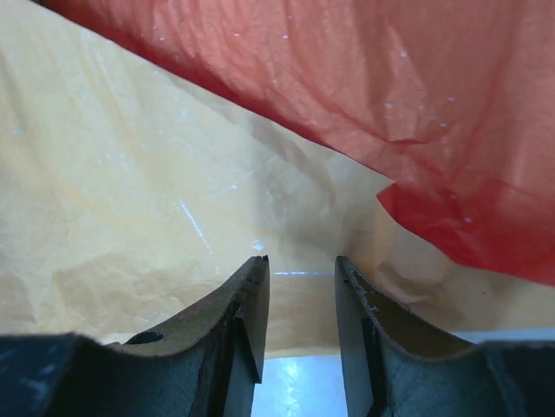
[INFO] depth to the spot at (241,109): 15.4 cm
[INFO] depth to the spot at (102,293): 23.2 cm
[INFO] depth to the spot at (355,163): 13.5 cm
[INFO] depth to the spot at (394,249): 13.6 cm
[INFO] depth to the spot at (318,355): 17.0 cm
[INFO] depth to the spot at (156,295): 20.8 cm
